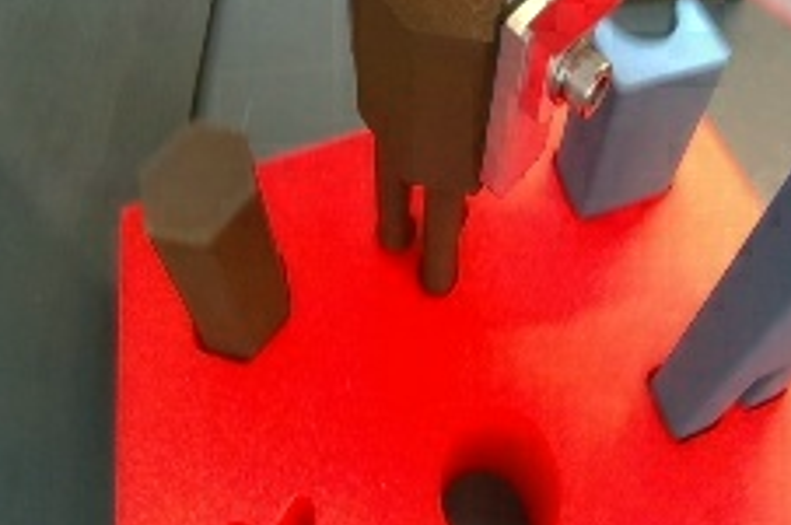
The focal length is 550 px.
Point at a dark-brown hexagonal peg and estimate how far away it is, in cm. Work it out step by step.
Location: (204, 208)
Edges: (162, 257), (266, 227)
Size in the image = √((266 - 162)² + (257 - 227)²) = 108 px
Real size ≈ 2.8 cm
Distance = focal length · real size / size in the image = 550 · 2.8 / 108 = 14.3 cm
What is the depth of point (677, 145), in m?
0.186
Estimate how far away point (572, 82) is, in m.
0.108
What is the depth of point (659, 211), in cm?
20.3
